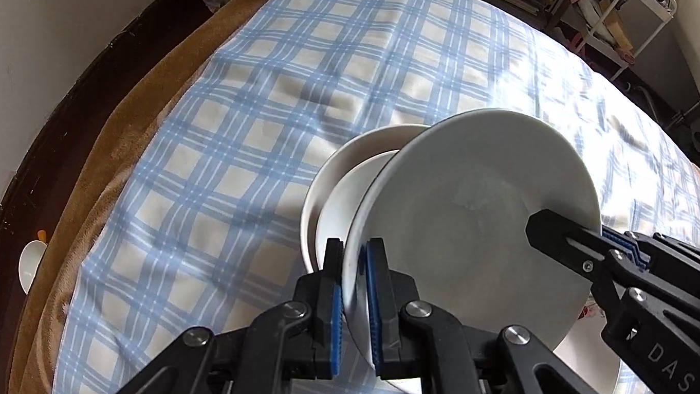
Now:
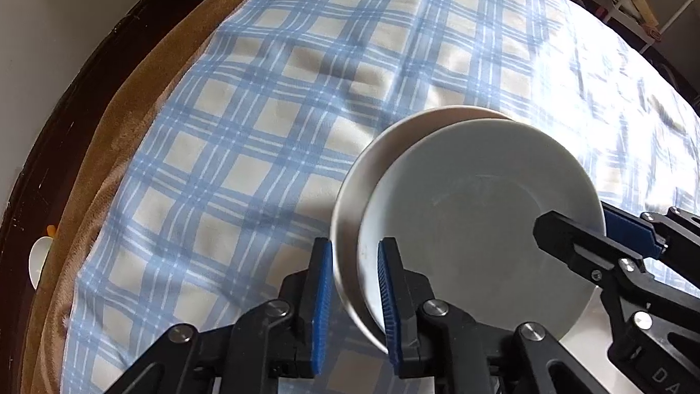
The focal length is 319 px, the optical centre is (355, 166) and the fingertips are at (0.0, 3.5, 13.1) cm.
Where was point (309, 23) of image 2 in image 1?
[293, 54]
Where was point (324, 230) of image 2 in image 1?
[297, 229]
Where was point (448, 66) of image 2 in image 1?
[411, 93]
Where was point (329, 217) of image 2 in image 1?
[300, 217]
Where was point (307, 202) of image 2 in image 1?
[285, 205]
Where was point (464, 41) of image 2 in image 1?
[428, 71]
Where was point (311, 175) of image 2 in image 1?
[289, 183]
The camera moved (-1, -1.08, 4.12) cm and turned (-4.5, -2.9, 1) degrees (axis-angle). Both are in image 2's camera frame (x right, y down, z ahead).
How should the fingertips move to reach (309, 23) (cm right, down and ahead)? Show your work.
Same point in image 1: (293, 54)
Lens distortion: small
With the camera's turn undone = (293, 54) rotated by (4.5, 2.9, -1) degrees = (306, 27)
Disparity in y = 27 - 23 = 4 px, too small to triangulate
Depth ~ 26.8 cm
Right of the camera ~ -4.2 cm
Down from the camera ~ -13.1 cm
From the fingertips = (right, down, depth) - fingertips = (-4.2, -13.1, 26.8) - (0.0, 3.5, 13.1) = (-4.2, -16.6, 13.7) cm
Would closing now pinch that exact spot? no
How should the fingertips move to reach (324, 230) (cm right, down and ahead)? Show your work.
Same point in image 1: (297, 229)
Lens distortion: small
With the camera's turn undone = (297, 229) rotated by (4.5, 2.9, -1) degrees = (315, 204)
Disparity in y = 204 - 230 = -26 px
Pixels from centre = 204 - 166 = 38 px
Depth = (focal length * move down - pixels from centre * move ahead) / disparity = (319 * (-1.08) - 38 * 4.12) / (-26) = (-344.52 - 156.56) / (-26) = -501.08 / (-26) = 19.3 cm
Right of the camera = (x - centre x) * depth / focal length = (324 - 355) * 19.3 / 319 = -1.9 cm
Down from the camera = (y - centre y) * depth / focal length = (230 - 166) * 19.3 / 319 = 3.9 cm
From the fingertips = (right, down, depth) - fingertips = (-1.9, 3.9, 19.3) - (0.0, 3.5, 13.1) = (-1.9, 0.4, 6.2) cm
Would closing now pinch that exact spot? no
